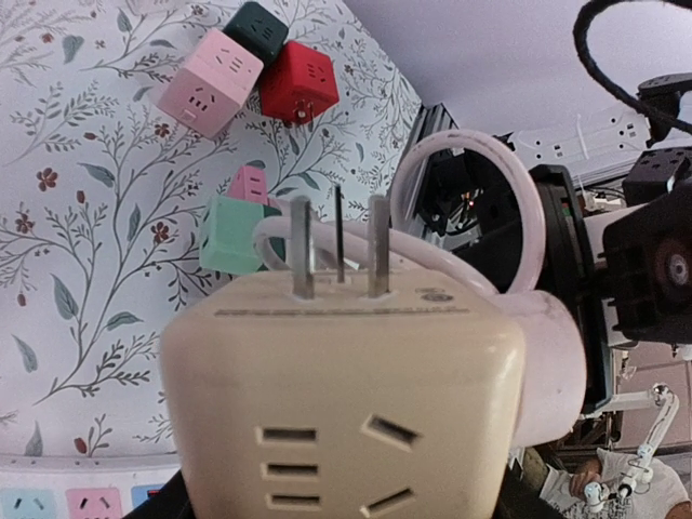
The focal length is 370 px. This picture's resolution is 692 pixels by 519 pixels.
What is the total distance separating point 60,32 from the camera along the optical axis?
0.675ft

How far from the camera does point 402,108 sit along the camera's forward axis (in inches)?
22.28

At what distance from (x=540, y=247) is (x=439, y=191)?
1.583 ft

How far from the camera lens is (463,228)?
1.918ft

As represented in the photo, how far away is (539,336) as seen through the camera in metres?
0.069

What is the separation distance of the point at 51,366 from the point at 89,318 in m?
0.042

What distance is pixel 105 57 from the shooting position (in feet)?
0.776

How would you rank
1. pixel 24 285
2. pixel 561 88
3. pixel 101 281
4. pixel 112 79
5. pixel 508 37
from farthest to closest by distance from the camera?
pixel 561 88, pixel 508 37, pixel 112 79, pixel 101 281, pixel 24 285

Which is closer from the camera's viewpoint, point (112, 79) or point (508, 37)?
point (112, 79)

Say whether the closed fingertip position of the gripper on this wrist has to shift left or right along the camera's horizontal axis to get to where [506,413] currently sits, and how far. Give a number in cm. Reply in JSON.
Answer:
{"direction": "right", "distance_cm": 2.4}

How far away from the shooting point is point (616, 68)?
49.6cm

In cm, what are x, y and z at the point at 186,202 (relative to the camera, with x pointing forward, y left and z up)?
(27.5, 12.4, 4.1)

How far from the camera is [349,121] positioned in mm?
453

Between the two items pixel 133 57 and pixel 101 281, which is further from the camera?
pixel 133 57

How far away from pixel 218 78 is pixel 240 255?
0.465 ft

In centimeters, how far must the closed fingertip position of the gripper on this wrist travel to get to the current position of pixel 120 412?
19.3

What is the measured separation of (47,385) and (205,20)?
1.197 feet

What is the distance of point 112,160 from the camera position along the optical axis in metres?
0.235

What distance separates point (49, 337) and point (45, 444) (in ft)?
0.230

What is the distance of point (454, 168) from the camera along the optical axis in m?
0.542

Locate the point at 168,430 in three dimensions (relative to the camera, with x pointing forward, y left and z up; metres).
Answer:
(0.223, 0.124, -0.126)

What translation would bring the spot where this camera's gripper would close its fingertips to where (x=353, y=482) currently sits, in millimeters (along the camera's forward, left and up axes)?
(-46, -1, 19)

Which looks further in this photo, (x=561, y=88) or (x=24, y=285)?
(x=561, y=88)

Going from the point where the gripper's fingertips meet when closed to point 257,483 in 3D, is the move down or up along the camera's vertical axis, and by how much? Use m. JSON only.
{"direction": "up", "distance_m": 0.018}

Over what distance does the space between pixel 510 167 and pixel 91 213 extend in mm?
255

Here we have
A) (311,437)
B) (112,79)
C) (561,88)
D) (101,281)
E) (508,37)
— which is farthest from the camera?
(561,88)

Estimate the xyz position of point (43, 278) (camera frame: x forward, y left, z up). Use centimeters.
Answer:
(18.5, 19.4, -1.6)
